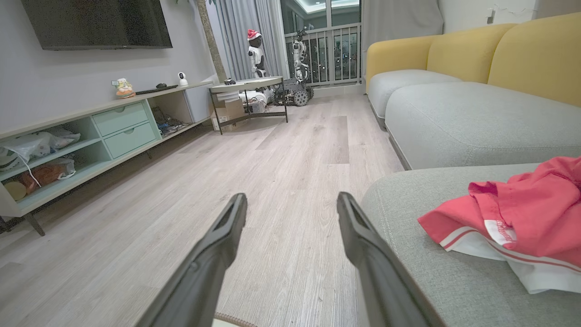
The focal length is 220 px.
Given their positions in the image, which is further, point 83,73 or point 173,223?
point 83,73

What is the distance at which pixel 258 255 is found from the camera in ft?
2.645

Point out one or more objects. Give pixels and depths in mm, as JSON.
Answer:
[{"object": "small table", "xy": [248, 86], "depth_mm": 2177}, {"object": "low cabinet", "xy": [91, 131], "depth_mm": 1389}]

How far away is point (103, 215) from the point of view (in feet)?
3.983

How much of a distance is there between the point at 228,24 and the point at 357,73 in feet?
6.827

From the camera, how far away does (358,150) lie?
1.536 metres

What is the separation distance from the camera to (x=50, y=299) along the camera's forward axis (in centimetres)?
73.8

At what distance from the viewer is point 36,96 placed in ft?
4.344

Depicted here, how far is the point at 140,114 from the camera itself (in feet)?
5.430

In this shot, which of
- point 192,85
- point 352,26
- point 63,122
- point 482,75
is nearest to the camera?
point 63,122

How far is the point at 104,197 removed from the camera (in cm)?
140.6

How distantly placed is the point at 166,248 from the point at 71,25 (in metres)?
1.655

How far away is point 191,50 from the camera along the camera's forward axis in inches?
105.04

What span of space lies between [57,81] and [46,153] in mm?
530

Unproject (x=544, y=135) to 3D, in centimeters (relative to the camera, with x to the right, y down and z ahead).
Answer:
(68.6, -7.6, 58.9)

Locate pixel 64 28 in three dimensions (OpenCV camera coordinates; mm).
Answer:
(-1458, -872, 1385)

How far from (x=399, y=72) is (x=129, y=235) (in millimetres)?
2467

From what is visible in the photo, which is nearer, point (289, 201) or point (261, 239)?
point (261, 239)
